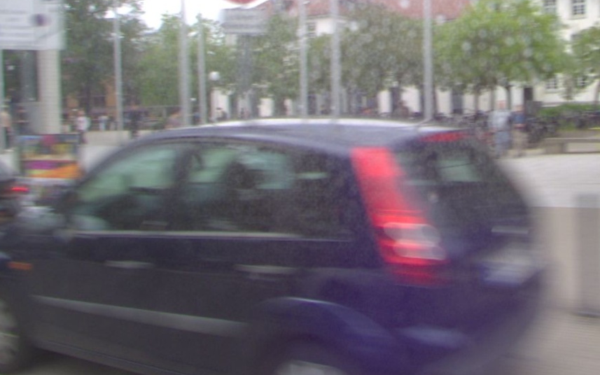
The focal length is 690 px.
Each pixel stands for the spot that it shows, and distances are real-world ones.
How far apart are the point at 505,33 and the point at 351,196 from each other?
27.1 metres

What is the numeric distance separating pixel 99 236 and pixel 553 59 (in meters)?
24.6

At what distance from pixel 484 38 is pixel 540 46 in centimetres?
259

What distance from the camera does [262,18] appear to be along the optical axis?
20.5ft

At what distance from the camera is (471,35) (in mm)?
24076

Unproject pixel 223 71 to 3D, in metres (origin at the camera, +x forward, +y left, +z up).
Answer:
(35.92, 3.77, 5.78)

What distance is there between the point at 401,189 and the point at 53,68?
3620 cm

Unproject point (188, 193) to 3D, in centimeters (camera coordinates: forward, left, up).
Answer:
(357, 54, -2)

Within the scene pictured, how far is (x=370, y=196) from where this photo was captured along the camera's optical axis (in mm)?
2831

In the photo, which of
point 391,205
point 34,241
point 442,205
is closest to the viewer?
point 391,205

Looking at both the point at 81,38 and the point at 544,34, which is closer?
the point at 544,34

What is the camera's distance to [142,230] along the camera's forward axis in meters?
3.60

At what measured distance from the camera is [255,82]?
3396cm

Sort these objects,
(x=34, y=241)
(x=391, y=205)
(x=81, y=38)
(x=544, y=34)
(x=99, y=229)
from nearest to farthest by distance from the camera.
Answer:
1. (x=391, y=205)
2. (x=99, y=229)
3. (x=34, y=241)
4. (x=544, y=34)
5. (x=81, y=38)

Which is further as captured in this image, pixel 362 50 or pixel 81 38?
pixel 81 38

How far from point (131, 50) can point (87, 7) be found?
593 centimetres

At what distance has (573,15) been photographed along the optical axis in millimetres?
55232

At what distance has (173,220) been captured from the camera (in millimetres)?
3523

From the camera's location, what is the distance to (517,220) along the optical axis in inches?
123

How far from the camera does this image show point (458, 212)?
2963 mm

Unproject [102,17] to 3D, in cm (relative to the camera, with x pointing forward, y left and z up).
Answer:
(7372, 1991, 1690)

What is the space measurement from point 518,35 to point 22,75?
209 ft

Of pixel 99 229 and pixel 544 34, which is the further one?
pixel 544 34
